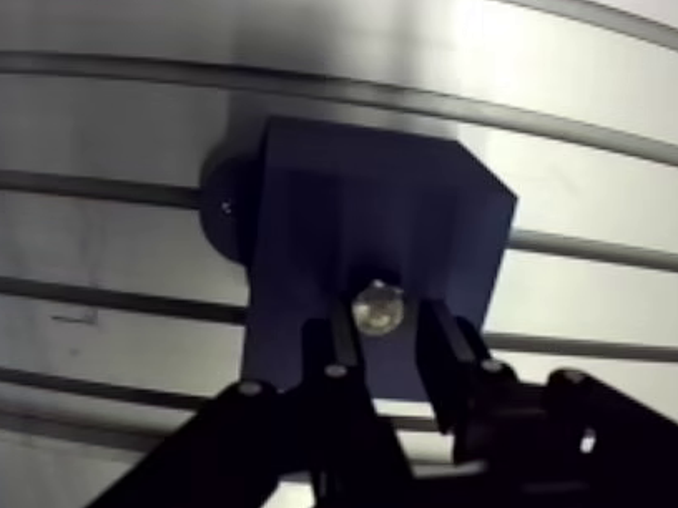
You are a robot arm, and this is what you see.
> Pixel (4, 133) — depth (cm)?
22.9 centimeters.
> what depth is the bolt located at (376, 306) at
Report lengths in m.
About 0.184 meters from the camera.
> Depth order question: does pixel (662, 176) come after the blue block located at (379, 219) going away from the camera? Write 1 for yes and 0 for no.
1
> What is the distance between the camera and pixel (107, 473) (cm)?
28.7 centimeters or so.
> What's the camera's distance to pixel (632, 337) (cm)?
It's about 29.2 centimeters away.
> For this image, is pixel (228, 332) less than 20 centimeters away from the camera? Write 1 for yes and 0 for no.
0
